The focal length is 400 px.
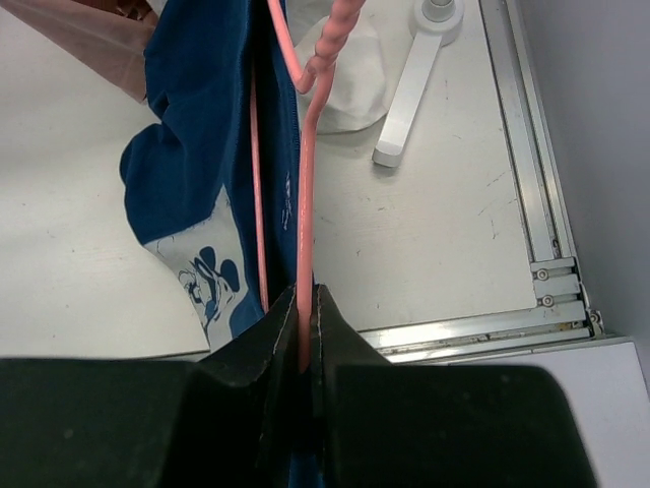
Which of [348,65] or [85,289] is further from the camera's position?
[85,289]

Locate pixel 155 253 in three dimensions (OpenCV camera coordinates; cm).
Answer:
(-19.2, 0.4, 44.9)

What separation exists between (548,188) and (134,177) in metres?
0.461

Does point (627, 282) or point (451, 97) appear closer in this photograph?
point (627, 282)

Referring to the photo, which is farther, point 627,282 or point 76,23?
point 627,282

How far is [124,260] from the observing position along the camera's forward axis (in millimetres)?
466

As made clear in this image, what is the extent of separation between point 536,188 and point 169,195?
405 millimetres

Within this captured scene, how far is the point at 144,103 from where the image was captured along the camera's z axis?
481 mm

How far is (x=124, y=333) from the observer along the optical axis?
0.457m

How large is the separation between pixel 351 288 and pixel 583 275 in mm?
261

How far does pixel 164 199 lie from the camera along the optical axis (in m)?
0.424

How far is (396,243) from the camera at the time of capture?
44.2 cm

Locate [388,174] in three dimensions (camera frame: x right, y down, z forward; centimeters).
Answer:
(7.1, -8.5, 45.0)

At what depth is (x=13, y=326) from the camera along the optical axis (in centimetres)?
46.9

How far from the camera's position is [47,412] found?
0.103 feet

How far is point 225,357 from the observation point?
81 mm

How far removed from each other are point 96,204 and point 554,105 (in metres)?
0.552
